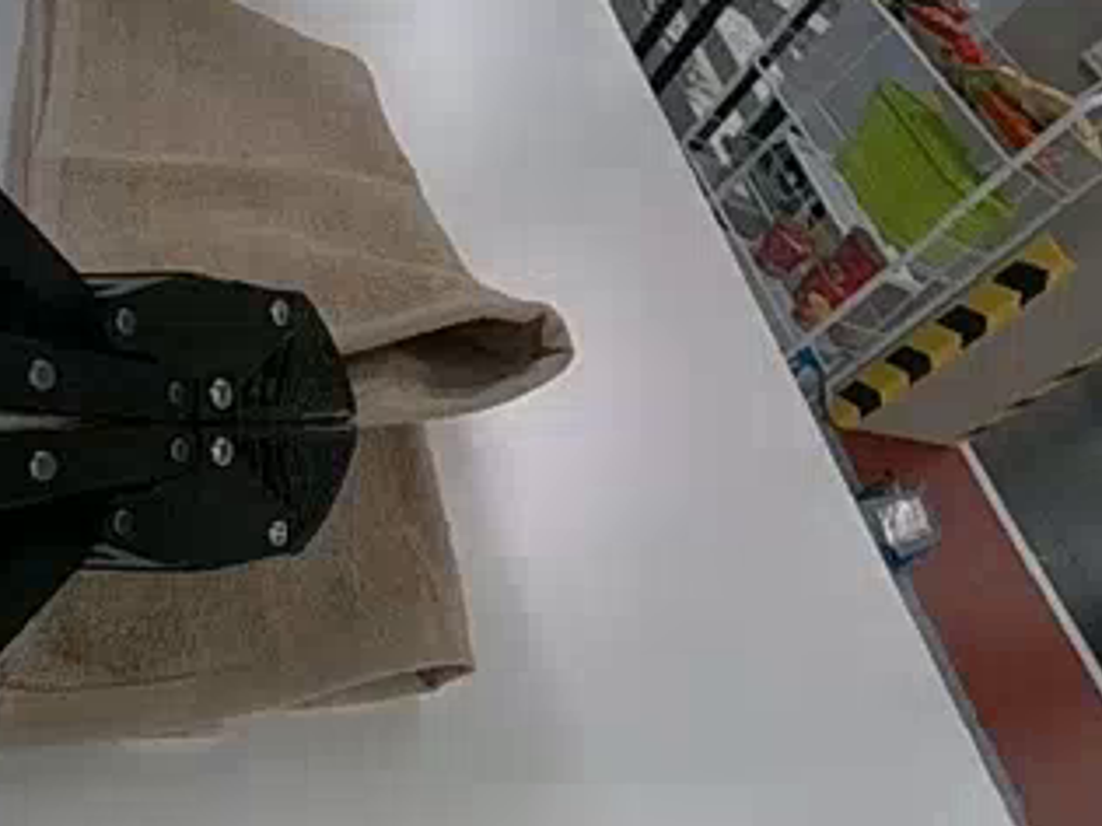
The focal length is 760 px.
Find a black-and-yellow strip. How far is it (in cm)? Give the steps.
Location: (1037, 271)
Edges: (835, 422), (1061, 252)
Span in the image = sqrt((1061 - 835)**2 + (422 - 252)**2) = 283 px
Actual span ~ 80.2 cm
Distance from the camera = focal length * actual span / span in the image = 760 * 80.2 / 283 = 215.4 cm
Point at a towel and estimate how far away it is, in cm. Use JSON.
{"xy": [208, 162], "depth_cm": 36.3}
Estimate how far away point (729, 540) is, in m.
0.471
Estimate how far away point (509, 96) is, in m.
0.633
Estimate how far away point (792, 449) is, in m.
0.575
